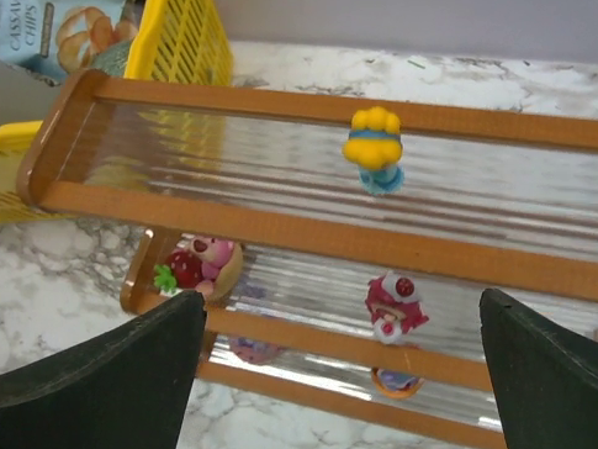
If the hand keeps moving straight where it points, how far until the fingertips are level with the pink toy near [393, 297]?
102 mm

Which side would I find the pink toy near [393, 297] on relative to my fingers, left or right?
Right

